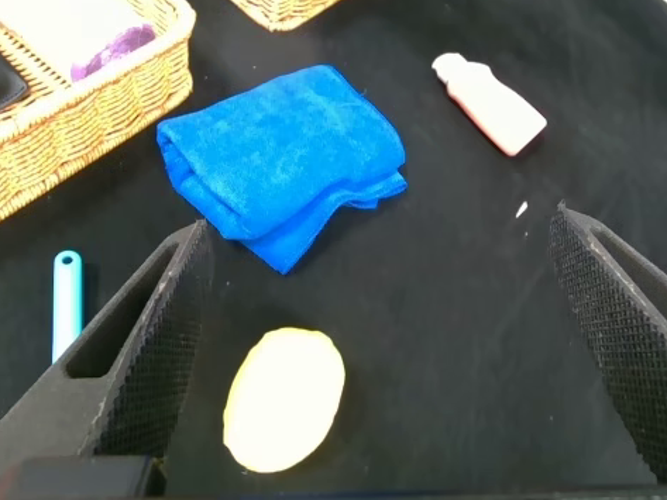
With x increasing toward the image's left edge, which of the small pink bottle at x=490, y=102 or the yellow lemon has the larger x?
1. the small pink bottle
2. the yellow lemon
2
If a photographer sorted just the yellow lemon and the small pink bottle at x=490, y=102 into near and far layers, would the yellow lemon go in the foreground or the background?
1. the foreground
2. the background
1
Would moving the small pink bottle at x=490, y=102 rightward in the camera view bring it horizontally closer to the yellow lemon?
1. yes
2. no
2
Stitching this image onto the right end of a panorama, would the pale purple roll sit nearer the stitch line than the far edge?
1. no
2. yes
2
